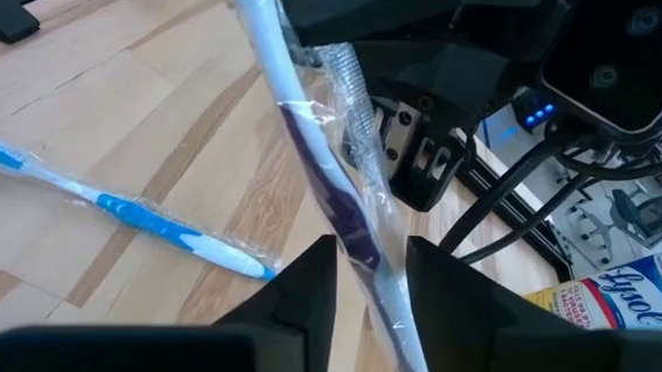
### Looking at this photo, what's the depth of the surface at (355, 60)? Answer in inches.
approx. 3.5in

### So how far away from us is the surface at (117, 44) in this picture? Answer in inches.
approx. 11.0in

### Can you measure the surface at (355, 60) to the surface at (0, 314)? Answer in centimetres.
approx. 19.2cm

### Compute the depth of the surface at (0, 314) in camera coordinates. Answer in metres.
approx. 0.168m

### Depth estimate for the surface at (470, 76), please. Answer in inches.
approx. 4.7in

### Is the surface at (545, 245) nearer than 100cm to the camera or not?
yes

